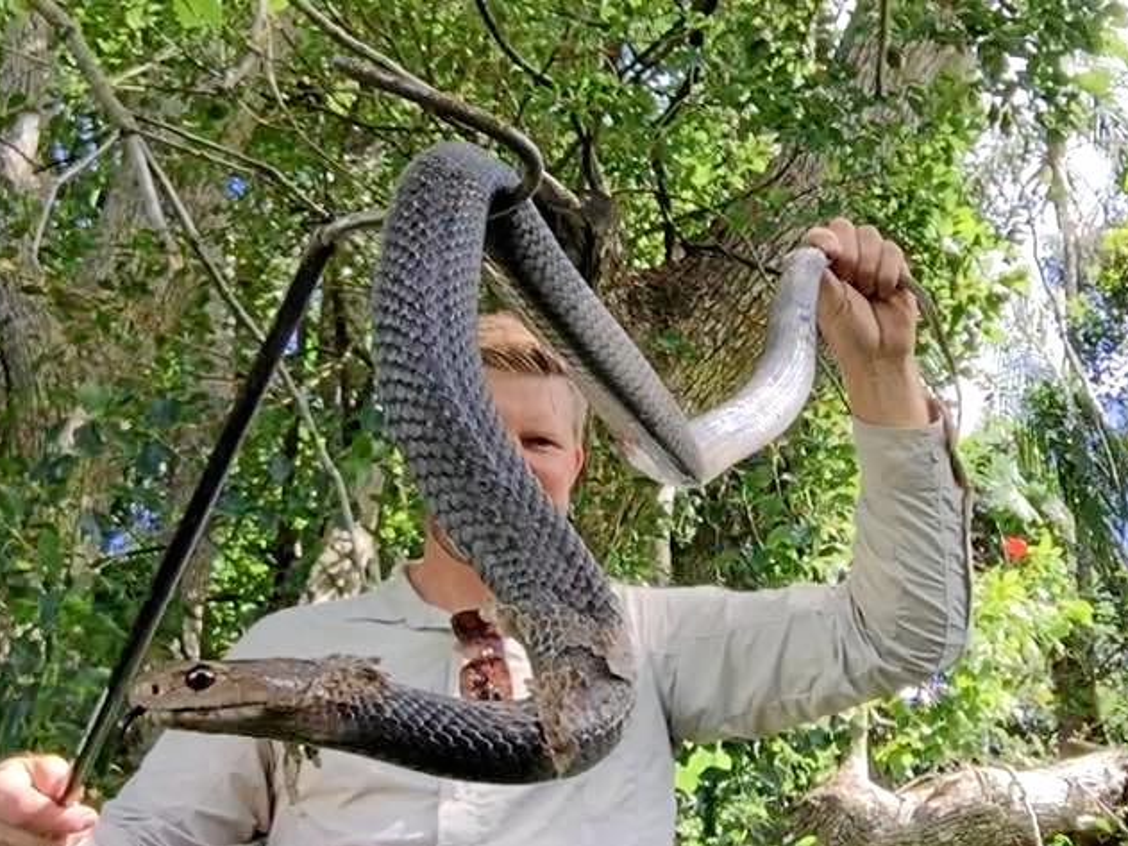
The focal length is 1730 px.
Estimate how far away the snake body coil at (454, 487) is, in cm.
68.5
